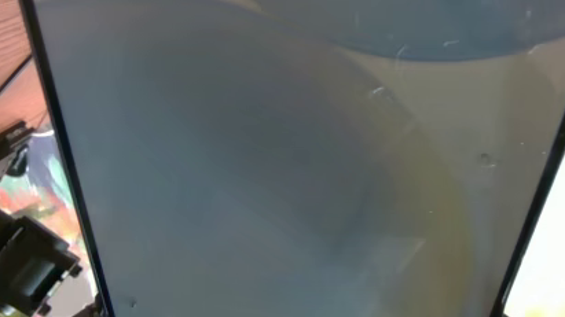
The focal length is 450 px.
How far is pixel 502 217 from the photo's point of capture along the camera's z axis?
0.234 feet

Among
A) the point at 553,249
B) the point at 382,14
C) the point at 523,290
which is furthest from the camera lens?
the point at 523,290

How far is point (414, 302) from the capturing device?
3.12 inches

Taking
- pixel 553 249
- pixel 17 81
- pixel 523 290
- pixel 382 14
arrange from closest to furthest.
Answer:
1. pixel 382 14
2. pixel 17 81
3. pixel 553 249
4. pixel 523 290

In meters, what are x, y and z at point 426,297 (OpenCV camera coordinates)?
(0.026, 0.025, 0.079)

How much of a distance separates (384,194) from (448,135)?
1.4 cm

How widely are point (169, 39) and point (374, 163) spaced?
0.117 feet

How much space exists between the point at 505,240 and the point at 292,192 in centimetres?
3.7

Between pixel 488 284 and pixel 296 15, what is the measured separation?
56mm

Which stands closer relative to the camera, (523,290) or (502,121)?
(502,121)

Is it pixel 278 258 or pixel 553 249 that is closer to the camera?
pixel 278 258

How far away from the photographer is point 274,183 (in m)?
0.073

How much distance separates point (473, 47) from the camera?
0.062 metres

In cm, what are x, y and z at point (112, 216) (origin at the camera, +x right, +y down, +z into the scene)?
(-2.9, 1.0, 7.8)

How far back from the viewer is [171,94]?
0.224 feet

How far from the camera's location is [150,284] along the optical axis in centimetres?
8.3

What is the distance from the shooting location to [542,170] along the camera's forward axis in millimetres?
68

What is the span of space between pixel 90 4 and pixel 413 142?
0.166ft

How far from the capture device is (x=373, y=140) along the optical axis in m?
0.068

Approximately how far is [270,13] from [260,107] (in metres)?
0.014

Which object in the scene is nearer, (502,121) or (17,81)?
(502,121)

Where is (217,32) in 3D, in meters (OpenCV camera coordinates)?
(-0.009, -0.018, 0.064)

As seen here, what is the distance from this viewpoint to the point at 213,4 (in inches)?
2.46
